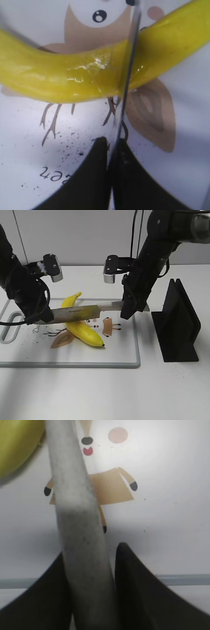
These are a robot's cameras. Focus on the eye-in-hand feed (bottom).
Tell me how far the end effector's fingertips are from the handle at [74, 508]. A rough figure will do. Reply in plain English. It's 5 centimeters.
